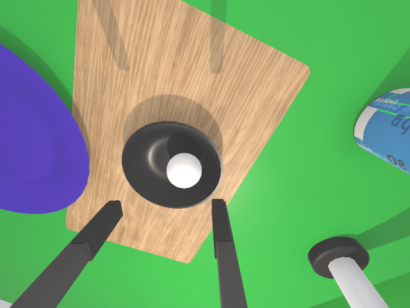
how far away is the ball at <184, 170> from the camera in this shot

7.5 inches.

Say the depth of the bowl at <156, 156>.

9.0 inches.

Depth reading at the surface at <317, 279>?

13.7 inches.

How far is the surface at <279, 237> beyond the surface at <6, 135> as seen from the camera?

2.9 inches.

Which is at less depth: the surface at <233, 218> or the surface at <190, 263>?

The surface at <233, 218>.

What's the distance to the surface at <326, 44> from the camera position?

6.7 inches.

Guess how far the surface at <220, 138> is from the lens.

8.6 inches.

